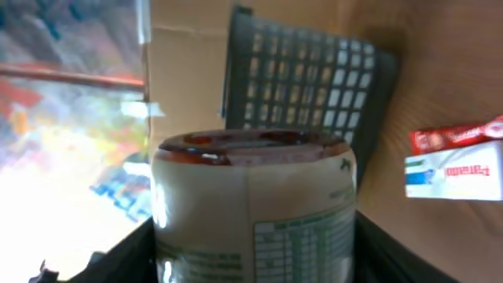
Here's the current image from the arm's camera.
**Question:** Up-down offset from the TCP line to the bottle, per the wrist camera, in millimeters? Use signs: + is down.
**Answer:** -31

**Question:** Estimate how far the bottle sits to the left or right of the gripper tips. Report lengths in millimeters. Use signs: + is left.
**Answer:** -1

